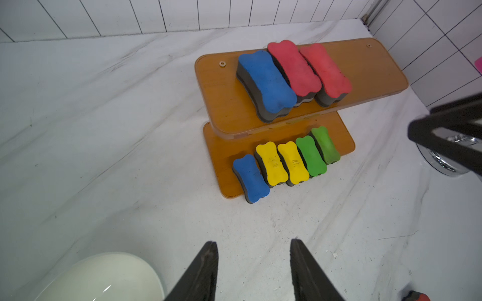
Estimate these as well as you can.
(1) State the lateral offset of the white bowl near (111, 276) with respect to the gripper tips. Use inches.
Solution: left by 7 in
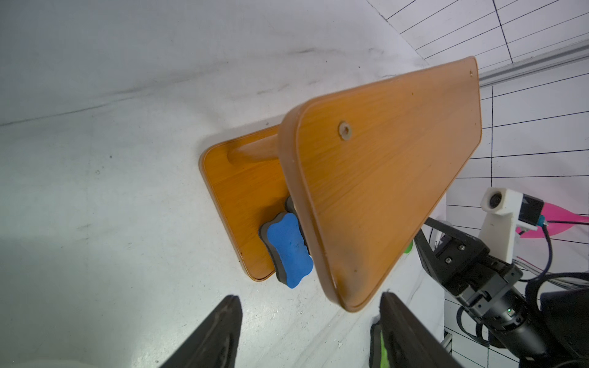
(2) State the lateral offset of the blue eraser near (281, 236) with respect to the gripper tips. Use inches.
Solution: left by 1 in
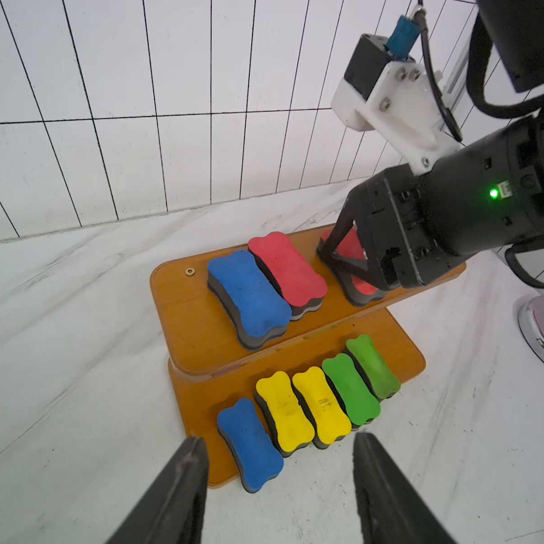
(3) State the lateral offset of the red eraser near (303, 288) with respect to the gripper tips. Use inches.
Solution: right by 1 in
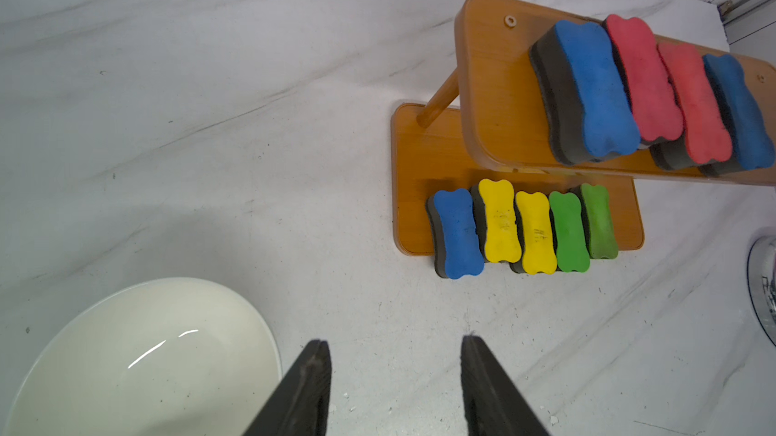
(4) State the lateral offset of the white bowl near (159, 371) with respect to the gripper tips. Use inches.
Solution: left by 6 in
